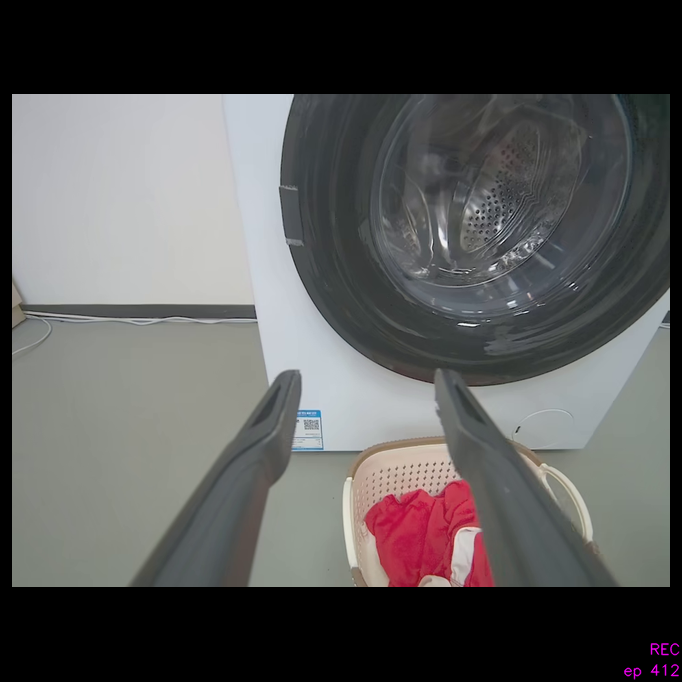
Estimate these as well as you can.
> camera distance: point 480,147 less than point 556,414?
yep
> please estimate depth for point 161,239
1.072 m
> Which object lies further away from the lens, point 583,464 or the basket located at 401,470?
point 583,464
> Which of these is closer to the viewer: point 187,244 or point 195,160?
point 195,160
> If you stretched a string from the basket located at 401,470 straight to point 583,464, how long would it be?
0.411 m
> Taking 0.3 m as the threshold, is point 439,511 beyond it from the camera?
yep
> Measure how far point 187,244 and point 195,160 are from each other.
0.248 m
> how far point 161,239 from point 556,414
1.147 m
